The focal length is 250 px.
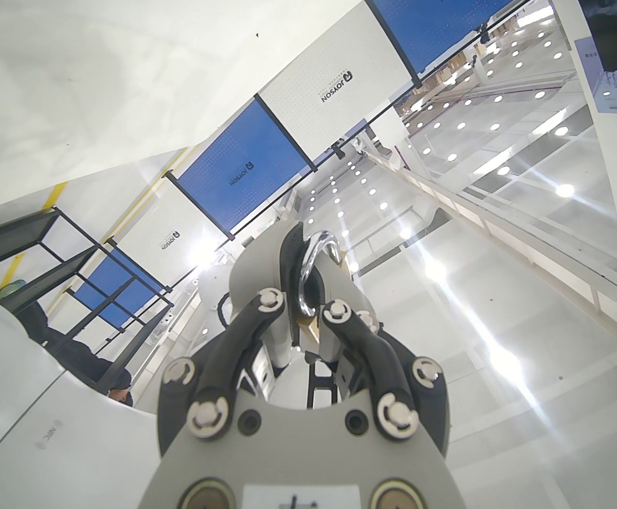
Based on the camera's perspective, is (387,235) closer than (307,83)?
No

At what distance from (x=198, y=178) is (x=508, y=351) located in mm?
8336

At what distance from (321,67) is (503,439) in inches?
332.12

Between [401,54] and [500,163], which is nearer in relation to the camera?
[401,54]

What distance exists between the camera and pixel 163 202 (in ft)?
12.340

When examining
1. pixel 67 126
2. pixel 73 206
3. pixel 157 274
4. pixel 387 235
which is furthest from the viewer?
pixel 387 235

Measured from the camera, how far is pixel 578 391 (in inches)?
202.44

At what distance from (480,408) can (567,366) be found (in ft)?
7.462

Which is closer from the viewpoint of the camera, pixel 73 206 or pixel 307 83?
pixel 73 206

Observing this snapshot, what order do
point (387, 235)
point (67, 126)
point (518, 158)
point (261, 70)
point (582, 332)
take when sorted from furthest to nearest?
point (387, 235)
point (518, 158)
point (582, 332)
point (261, 70)
point (67, 126)

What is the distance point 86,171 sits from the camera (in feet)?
1.052

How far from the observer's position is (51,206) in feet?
6.139

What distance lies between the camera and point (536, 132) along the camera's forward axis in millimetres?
6831

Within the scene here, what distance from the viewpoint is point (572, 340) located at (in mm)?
5662

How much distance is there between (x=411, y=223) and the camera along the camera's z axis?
943.2 cm

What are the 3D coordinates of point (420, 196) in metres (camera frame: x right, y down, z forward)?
(4.299, -2.244, 9.630)

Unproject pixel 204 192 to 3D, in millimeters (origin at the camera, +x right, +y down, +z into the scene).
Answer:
(-1473, -880, 3553)

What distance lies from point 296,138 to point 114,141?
3.045m

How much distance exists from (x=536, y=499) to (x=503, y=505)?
2.209ft

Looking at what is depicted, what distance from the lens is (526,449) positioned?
526.0cm

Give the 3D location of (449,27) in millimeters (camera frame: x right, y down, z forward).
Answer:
(1442, -2327, 2378)

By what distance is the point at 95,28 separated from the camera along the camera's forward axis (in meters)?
0.142

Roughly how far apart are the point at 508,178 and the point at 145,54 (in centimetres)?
978.6
